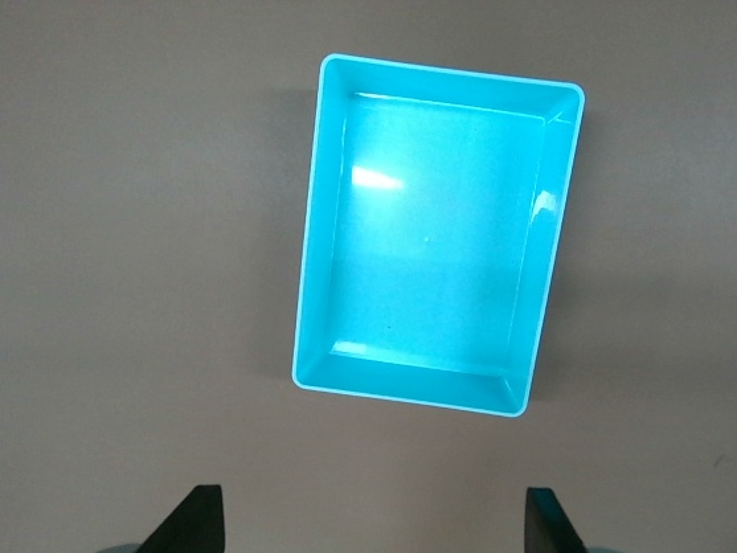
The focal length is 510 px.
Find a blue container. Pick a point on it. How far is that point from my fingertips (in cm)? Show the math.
Where the fingertips would meet: pixel (374, 517), depth ≈ 16.4 cm
Blue container: pixel (442, 166), depth ≈ 57.3 cm
Ahead = object depth − fingertip depth = 57.3 − 16.4 = 40.9 cm
Right of the fingertips ≈ 5.1 cm
Down from the fingertips ≈ -23.8 cm
Distance = √(ahead² + right² + down²) = √(40.9² + 5.1² + (-23.8)²) = 47.6 cm
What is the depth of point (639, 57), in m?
0.54
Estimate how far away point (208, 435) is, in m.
0.65
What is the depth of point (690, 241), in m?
0.58
